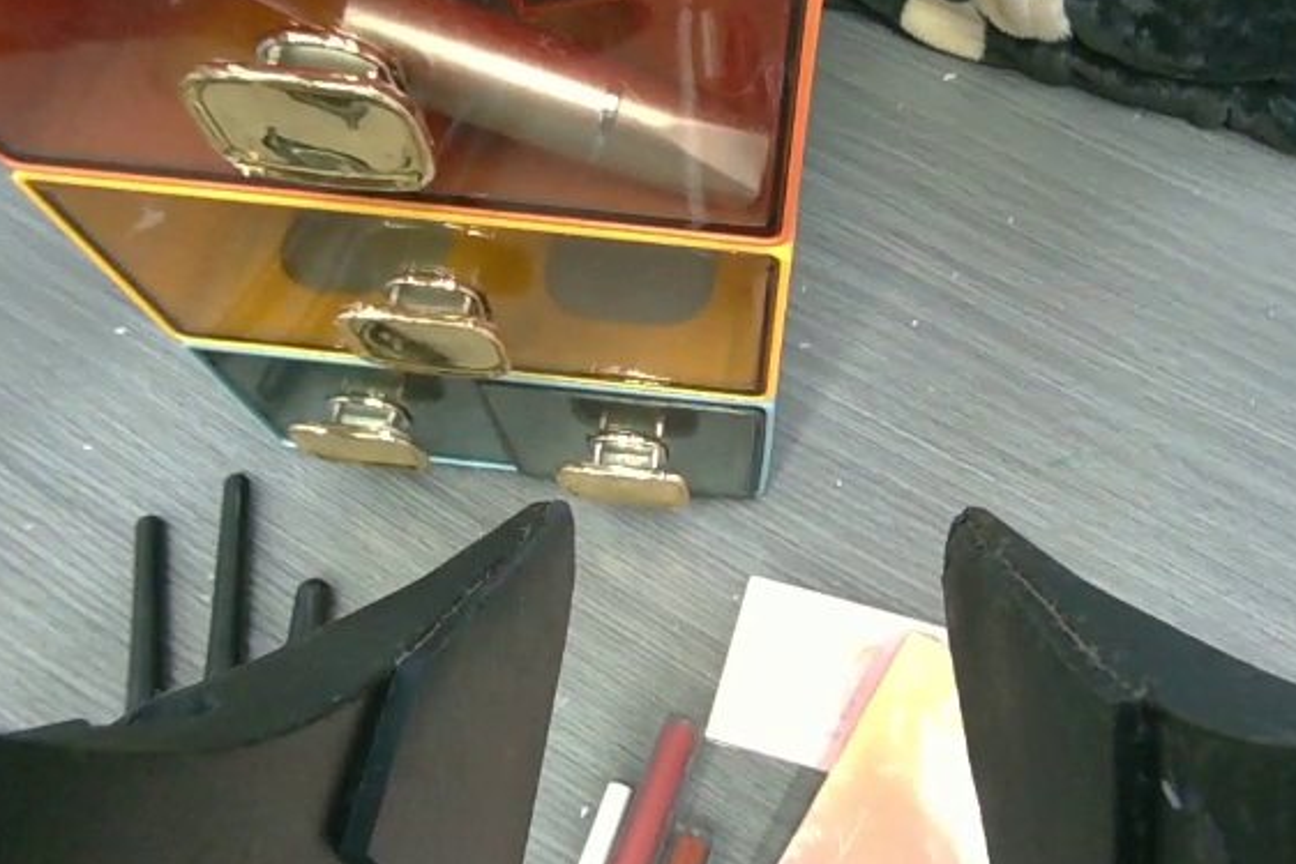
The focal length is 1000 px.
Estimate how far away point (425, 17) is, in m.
0.158
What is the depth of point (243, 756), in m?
0.056
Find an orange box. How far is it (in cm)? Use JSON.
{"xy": [480, 26], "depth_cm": 15.9}
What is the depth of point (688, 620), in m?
0.317
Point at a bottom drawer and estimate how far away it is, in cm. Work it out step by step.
Location: (630, 450)
Opposite edges: (249, 406), (767, 463)
Size in pixels = √((767 − 249)² + (463 − 406)²) = 521 px
Physical size ≈ 15.8 cm
Depth = focal length × physical size / size in pixels = 1000 × 15.8 / 521 = 30.3 cm
